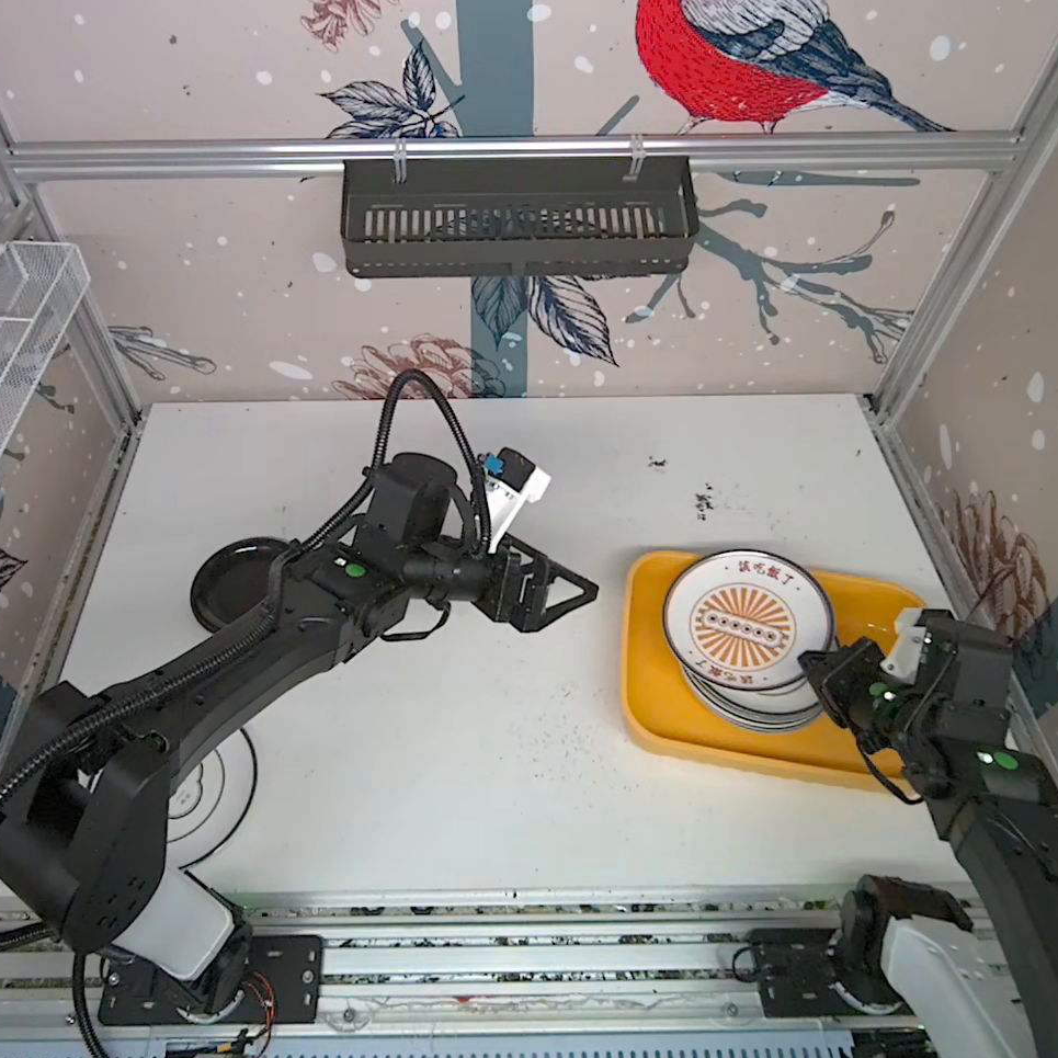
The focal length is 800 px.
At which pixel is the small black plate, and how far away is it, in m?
(218, 576), 1.020 m
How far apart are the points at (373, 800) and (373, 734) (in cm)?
7.5
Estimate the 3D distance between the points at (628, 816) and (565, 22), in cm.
86.0
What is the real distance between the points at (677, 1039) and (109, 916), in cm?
55.1
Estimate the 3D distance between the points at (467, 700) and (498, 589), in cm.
28.5
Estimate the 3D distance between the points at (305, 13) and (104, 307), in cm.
50.7
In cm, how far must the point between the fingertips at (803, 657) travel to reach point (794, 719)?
7.3
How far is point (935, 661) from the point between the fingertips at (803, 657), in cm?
19.9
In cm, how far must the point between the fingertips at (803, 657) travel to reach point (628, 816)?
25.0
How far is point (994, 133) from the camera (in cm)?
93.0
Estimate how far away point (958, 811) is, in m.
0.569
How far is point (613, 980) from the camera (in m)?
0.754
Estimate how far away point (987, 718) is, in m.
0.621
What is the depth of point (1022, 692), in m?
0.979
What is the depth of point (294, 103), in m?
0.915
